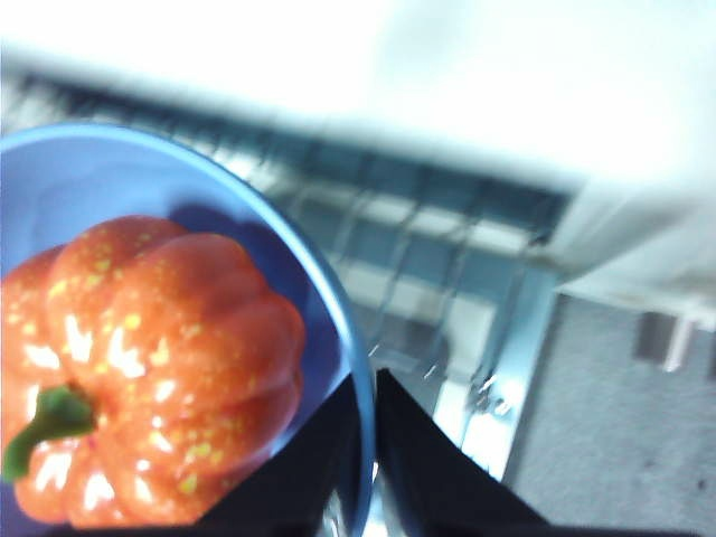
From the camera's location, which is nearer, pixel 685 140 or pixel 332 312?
pixel 332 312

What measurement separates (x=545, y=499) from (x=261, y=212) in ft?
0.682

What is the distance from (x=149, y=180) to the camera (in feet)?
0.462

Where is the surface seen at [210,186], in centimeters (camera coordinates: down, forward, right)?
(-2.2, 13.5, -4.2)

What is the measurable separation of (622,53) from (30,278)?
0.502ft

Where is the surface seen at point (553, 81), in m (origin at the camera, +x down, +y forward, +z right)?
(-0.053, 0.145, 0.053)

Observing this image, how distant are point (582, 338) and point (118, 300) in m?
0.202

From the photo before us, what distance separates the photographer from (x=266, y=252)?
0.144 meters

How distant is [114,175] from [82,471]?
0.076 metres

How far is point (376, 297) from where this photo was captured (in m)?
0.259

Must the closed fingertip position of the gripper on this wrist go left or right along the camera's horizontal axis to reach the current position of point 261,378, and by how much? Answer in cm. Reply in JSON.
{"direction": "left", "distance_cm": 2.6}

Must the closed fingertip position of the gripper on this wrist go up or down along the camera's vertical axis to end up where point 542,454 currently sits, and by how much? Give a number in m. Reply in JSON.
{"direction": "down", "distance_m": 0.058}

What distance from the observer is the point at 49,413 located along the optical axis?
108 millimetres

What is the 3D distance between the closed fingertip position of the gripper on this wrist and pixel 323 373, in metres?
0.030

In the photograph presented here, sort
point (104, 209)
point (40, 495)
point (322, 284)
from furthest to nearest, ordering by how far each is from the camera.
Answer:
point (104, 209) → point (40, 495) → point (322, 284)

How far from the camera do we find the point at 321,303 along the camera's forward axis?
14.3 cm

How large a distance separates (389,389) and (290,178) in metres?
0.153

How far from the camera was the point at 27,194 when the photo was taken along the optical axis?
138 millimetres

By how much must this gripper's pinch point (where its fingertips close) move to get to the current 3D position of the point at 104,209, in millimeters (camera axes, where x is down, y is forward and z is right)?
(-46, 24, -77)

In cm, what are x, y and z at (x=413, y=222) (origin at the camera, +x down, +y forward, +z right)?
(-2.2, 24.1, 2.2)

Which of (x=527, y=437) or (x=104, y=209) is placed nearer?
(x=104, y=209)

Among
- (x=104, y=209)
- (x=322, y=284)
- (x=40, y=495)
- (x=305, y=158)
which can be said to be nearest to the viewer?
(x=322, y=284)

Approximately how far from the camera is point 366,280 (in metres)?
0.261

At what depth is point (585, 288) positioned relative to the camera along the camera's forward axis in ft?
0.771

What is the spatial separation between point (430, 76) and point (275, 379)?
0.346ft

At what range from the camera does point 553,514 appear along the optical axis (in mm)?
234
